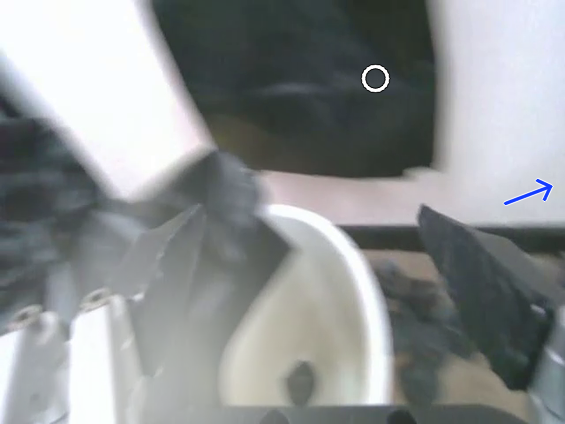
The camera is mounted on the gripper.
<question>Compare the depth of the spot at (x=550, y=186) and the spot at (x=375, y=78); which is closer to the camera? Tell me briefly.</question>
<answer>The spot at (x=375, y=78), I think.</answer>
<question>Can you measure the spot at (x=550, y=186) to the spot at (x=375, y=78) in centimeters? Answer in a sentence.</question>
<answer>The distance is about 28.5 cm.</answer>
